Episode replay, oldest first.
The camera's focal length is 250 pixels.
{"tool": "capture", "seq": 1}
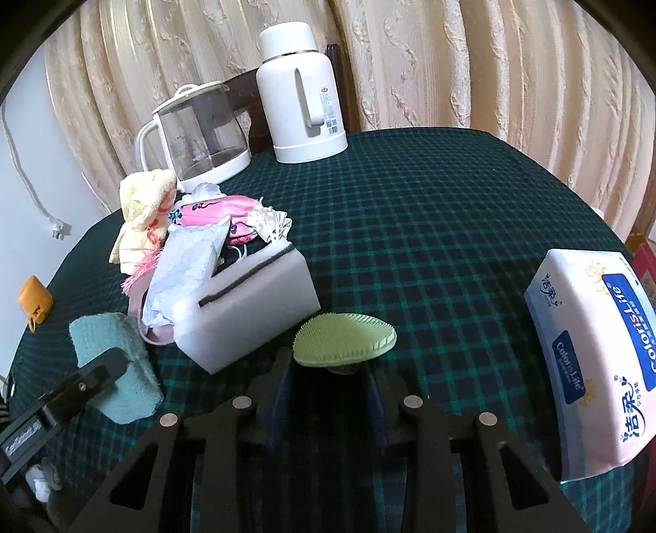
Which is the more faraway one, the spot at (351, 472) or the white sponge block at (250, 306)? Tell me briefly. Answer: the white sponge block at (250, 306)
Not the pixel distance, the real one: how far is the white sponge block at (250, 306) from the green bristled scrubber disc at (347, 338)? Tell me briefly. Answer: That's roughly 0.054m.
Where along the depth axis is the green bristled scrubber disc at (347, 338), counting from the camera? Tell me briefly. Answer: That's 0.116m.
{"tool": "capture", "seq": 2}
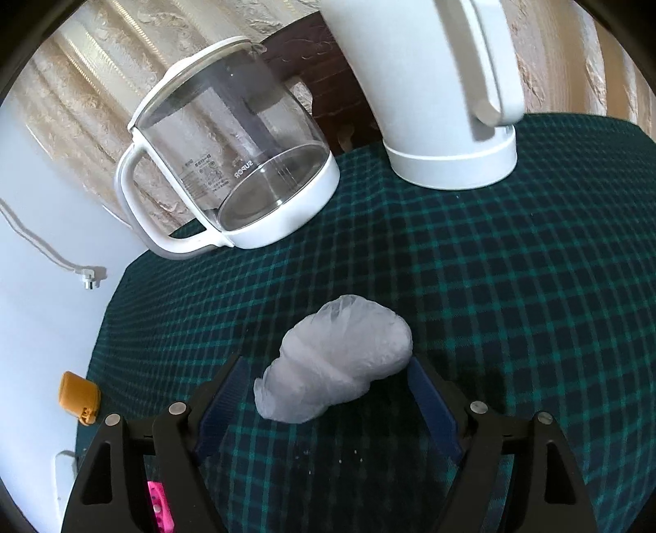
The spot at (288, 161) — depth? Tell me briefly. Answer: It's 0.202m away.
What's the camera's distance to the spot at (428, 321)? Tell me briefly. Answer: Maybe 0.130m.
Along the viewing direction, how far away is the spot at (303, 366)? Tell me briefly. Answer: Roughly 0.111m.
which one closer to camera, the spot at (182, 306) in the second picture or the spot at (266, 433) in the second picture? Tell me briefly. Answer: Going with the spot at (266, 433) in the second picture.
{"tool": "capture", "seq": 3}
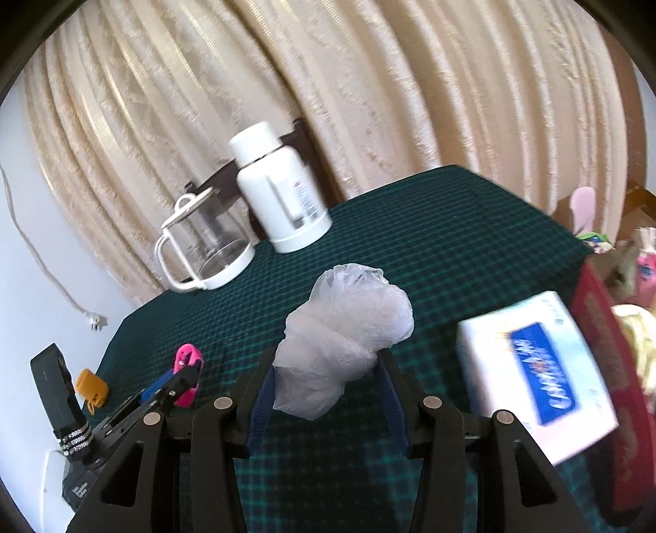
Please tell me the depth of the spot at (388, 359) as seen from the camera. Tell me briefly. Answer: Approximately 0.102m.
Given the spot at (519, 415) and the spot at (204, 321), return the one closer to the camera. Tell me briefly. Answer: Looks like the spot at (519, 415).
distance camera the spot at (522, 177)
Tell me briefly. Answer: Somewhere near 0.567m.
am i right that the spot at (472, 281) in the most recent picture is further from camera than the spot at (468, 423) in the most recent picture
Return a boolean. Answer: true
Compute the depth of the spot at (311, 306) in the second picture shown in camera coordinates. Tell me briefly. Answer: The camera is 0.172m from the spot at (311, 306) in the second picture shown.
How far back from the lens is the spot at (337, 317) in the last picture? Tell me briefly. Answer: About 0.109m.
